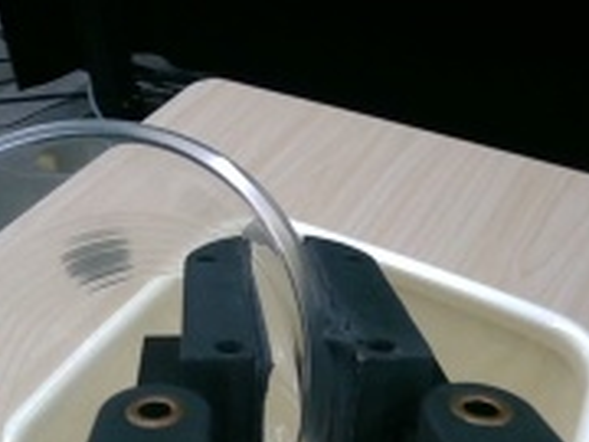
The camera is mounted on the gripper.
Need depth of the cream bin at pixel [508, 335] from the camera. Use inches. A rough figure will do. 10 inches
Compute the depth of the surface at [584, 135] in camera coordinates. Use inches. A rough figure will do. 42 inches
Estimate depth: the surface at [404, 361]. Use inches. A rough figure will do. 3 inches
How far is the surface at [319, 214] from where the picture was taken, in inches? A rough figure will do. 21 inches
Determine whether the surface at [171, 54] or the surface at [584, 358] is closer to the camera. the surface at [584, 358]
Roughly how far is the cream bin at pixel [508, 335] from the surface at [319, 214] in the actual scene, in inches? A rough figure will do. 11 inches
